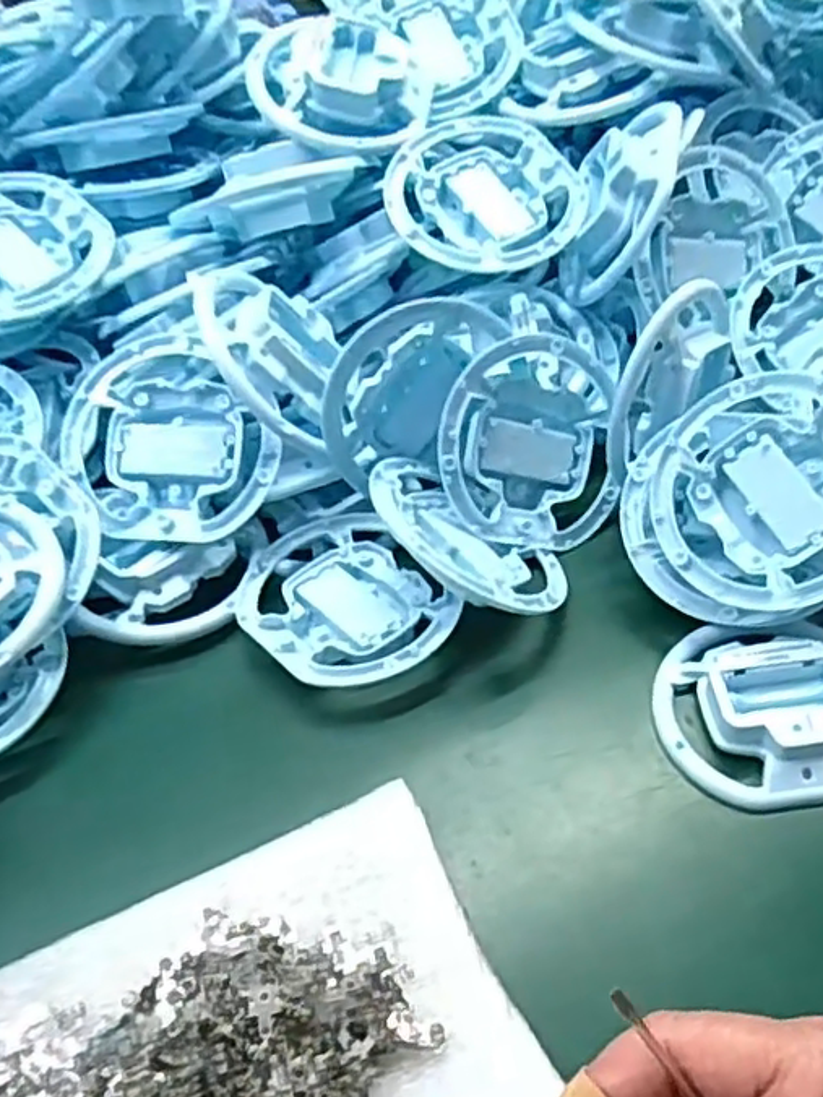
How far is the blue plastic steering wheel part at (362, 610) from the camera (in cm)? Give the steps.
Edges: (278, 539), (409, 671)
True span ≈ 8.8 cm
Span in the image = √((409 - 278)² + (671 - 539)²) = 186 px
Focal length ≈ 920 px
Distance from the camera = focal length · true span / span in the image = 920 · 8.8 / 186 = 43.5 cm
